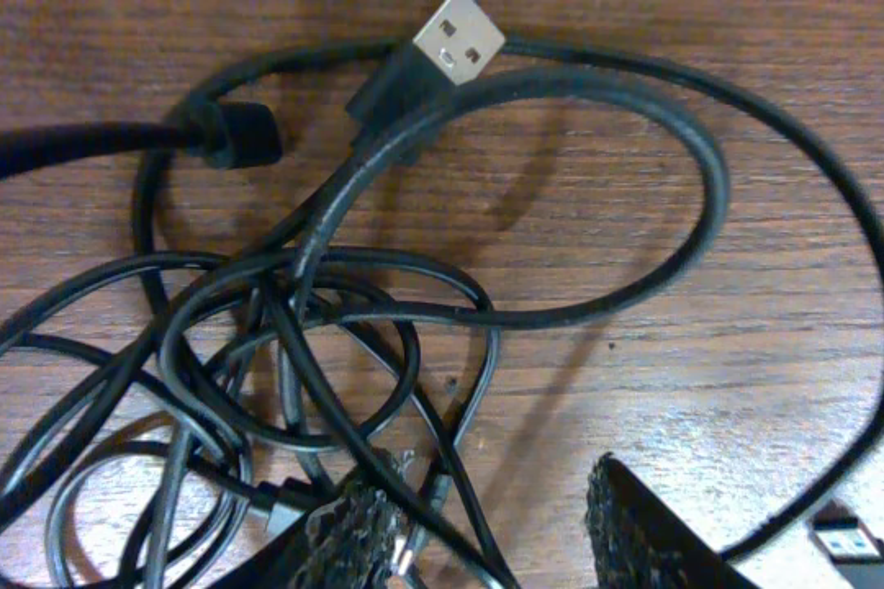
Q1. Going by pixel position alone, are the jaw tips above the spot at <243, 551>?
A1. Yes.

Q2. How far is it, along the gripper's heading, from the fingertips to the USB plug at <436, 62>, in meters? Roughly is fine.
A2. 0.03 meters.

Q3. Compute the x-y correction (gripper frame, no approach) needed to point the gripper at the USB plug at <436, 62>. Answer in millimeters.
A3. Left by 12 millimeters and up by 68 millimeters.

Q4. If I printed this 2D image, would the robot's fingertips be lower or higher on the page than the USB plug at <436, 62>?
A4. Lower.

